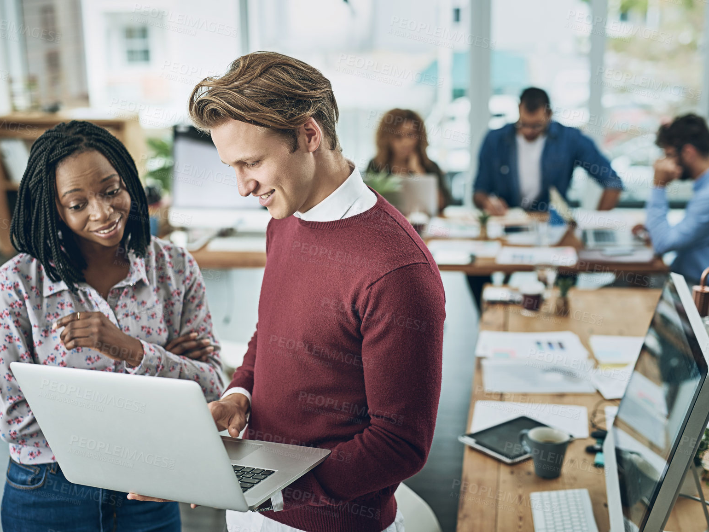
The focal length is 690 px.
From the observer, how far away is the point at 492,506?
1.56 m

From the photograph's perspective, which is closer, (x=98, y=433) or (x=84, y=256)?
(x=98, y=433)

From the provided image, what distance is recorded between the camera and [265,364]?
130 centimetres

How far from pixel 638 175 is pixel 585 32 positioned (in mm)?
1316

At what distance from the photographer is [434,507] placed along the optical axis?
2.63 metres

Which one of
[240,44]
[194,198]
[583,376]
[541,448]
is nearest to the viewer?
[541,448]

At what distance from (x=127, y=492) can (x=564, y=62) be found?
5676mm

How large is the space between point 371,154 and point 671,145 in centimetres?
338

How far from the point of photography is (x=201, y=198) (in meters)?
3.52

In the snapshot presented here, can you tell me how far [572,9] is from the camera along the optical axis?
5818 mm

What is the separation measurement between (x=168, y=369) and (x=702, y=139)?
3005 mm

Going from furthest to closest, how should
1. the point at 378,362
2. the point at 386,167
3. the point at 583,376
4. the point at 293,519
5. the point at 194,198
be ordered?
the point at 386,167
the point at 194,198
the point at 583,376
the point at 293,519
the point at 378,362

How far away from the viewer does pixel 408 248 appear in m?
1.10

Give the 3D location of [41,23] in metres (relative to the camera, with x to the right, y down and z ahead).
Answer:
(-2.90, -2.25, 6.33)

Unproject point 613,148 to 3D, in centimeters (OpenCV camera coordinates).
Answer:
(226, -103, 601)

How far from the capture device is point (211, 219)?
3.59 meters

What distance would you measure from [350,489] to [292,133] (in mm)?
592

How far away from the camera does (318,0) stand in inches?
243

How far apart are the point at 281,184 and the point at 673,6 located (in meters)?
5.65

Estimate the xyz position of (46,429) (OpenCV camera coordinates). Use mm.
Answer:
(-533, 284, 1183)

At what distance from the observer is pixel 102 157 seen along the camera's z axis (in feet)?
4.70

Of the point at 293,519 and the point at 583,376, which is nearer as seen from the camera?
the point at 293,519

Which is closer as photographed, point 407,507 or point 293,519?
point 293,519
